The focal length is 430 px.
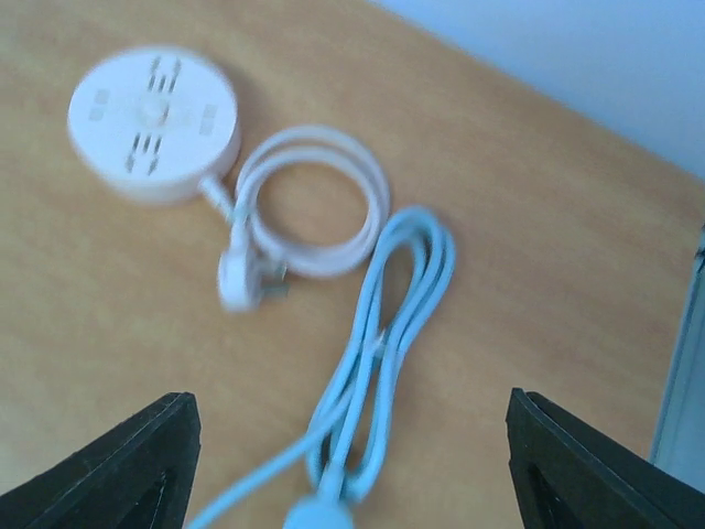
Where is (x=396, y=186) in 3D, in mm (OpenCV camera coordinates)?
(34, -54, 315)

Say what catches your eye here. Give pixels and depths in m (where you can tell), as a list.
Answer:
- blue cable (375,342)
- round socket (152,116): 0.277 m

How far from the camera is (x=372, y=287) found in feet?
0.887

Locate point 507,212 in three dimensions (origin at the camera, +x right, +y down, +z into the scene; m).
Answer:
(0.118, -0.037, 0.323)

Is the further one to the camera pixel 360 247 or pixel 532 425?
pixel 360 247

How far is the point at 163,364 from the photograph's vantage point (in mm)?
254

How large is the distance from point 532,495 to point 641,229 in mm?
329

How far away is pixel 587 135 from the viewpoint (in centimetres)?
35.8

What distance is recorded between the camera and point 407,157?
32.4cm

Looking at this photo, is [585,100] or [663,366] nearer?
[663,366]

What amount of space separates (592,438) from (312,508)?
0.193 metres

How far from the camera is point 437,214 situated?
31.3cm

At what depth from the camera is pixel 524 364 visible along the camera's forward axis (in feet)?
0.946

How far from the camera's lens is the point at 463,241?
0.309 meters

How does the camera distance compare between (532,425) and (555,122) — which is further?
(555,122)

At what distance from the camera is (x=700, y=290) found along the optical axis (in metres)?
0.342

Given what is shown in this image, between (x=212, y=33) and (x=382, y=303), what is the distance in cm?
24.5

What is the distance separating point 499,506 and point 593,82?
1.005 ft
